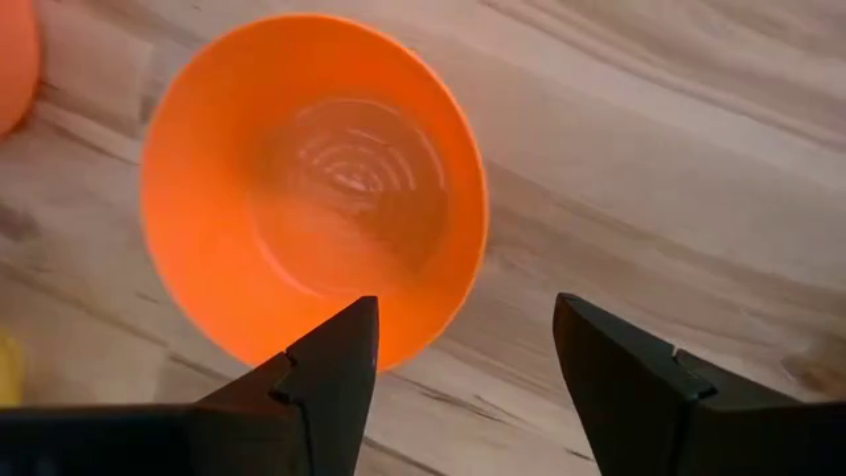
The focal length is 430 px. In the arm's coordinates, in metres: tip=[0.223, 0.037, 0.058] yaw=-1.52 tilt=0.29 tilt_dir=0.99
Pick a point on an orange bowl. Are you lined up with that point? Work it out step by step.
Orange bowl: at (19, 32)
Where the gripper would land: (498, 252)
Offset right in the picture ~ -0.202 m
Offset up in the picture ~ 0.089 m
Picture right, in the arm's axes = (cos(yaw), sin(yaw)) = (cos(-1.52), sin(-1.52)) = (0.051, -0.999)
Picture up, in the arm's axes = (-sin(yaw), cos(yaw)) = (0.999, 0.051)
Move = offset right * picture right + offset up * picture up = -0.202 * (0.051, -0.999) + 0.089 * (0.999, 0.051) = (0.079, 0.206) m
Target = tip + move = (0.223, 0.037) + (0.079, 0.206) = (0.302, 0.243) m
Distance to move = sqrt(0.079**2 + 0.206**2) = 0.221 m
Lined up (within 0.02 m)? 0.221 >= 0.02, so no
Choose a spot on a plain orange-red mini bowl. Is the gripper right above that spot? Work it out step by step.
Plain orange-red mini bowl: at (315, 198)
Where the gripper would land: (498, 252)
Offset right in the picture ~ -0.078 m
Offset up in the picture ~ 0.021 m
Picture right, in the arm's axes = (cos(yaw), sin(yaw)) = (cos(-1.52), sin(-1.52)) = (0.051, -0.999)
Picture up, in the arm's axes = (-sin(yaw), cos(yaw)) = (0.999, 0.051)
Move = offset right * picture right + offset up * picture up = -0.078 * (0.051, -0.999) + 0.021 * (0.999, 0.051) = (0.017, 0.079) m
Target = tip + move = (0.223, 0.037) + (0.017, 0.079) = (0.240, 0.116) m
Distance to move = sqrt(0.017**2 + 0.079**2) = 0.081 m
Lined up (within 0.02 m)? 0.081 >= 0.02, so no
